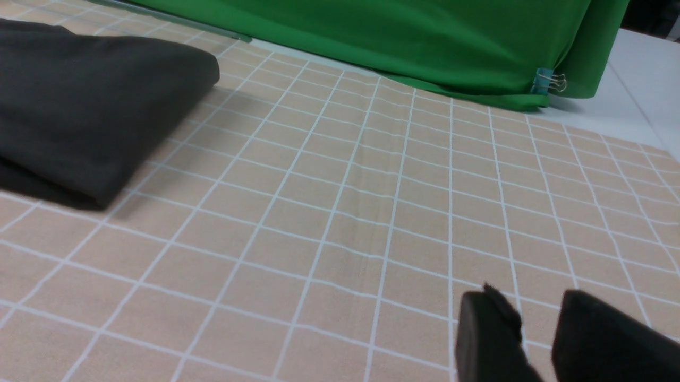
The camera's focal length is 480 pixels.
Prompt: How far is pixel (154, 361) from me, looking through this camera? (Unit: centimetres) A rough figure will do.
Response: Roughly 23 cm.

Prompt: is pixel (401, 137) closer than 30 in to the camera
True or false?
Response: True.

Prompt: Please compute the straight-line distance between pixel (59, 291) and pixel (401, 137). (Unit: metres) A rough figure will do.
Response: Roughly 0.33 m.

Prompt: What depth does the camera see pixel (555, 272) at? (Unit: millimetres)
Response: Roughly 337 mm.

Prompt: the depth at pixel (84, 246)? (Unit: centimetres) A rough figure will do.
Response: Roughly 28 cm.

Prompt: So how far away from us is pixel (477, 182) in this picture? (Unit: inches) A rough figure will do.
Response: Roughly 17 in.

